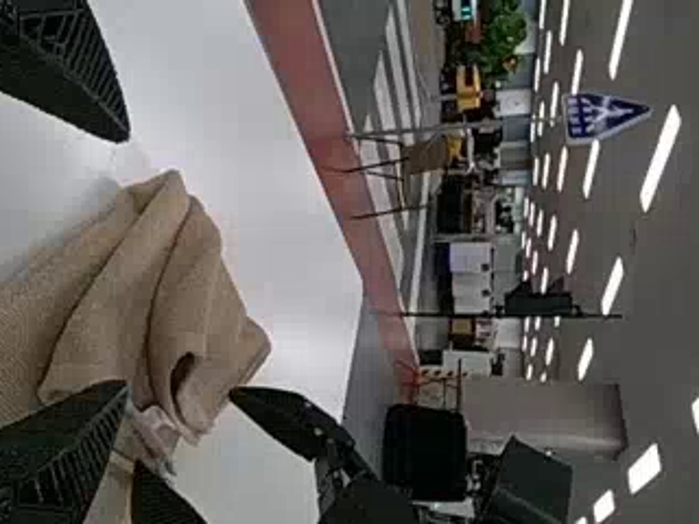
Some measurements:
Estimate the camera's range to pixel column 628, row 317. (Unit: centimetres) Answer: 570.1 cm
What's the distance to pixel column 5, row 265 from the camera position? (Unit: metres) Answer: 0.245 m
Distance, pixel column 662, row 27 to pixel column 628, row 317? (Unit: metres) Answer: 3.077 m
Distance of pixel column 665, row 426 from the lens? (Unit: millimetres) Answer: 4746 mm
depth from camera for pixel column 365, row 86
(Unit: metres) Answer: 4.167 m
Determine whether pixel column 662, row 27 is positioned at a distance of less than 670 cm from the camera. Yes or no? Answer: Yes
